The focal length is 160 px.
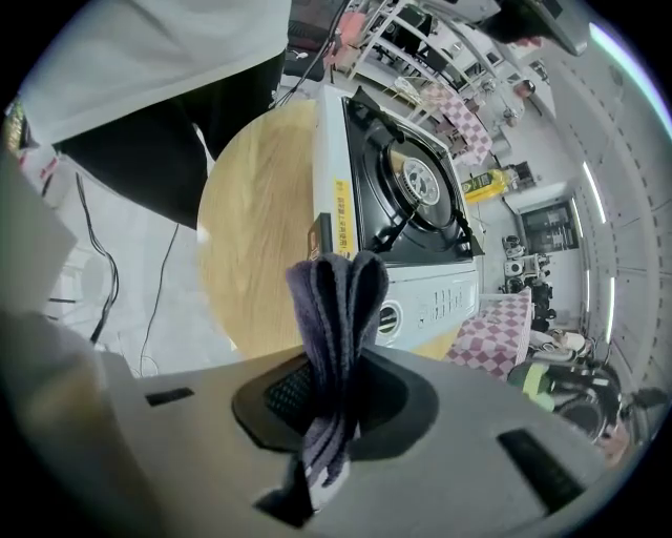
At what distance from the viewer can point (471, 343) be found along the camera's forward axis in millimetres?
688

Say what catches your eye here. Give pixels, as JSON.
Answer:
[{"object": "folded dark cloth", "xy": [336, 305]}]

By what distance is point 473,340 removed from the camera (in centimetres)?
69.0

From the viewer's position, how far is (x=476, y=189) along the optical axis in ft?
0.89

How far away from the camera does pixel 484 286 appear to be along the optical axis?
1948 mm
